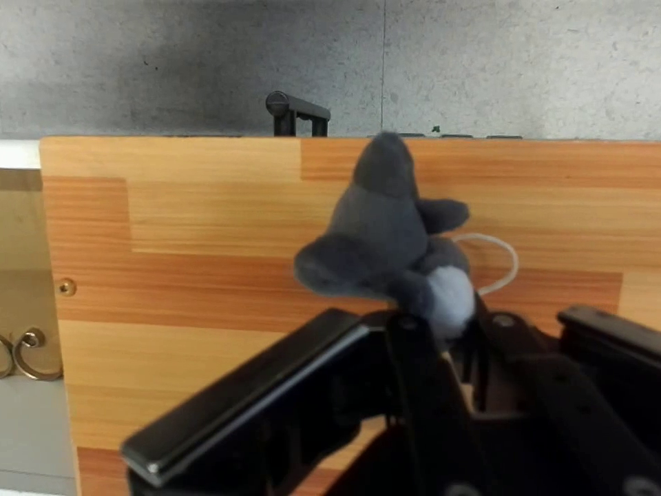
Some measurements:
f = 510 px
From where the picture was taken, the grey toy at (379, 226) is about 0.161 m away.
From where the picture was taken, the black handle at (299, 113) is about 0.391 m away.
From where the picture was taken, pixel (606, 284) is about 0.180 m away.
From where the picture was taken, pixel (99, 313) is about 0.216 m away.
From where the picture was taken, pixel (503, 235) is about 0.182 m away.
From where the picture was taken, pixel (32, 434) is about 0.289 m away.
The camera sees pixel (160, 316) at a depth of 0.211 m.
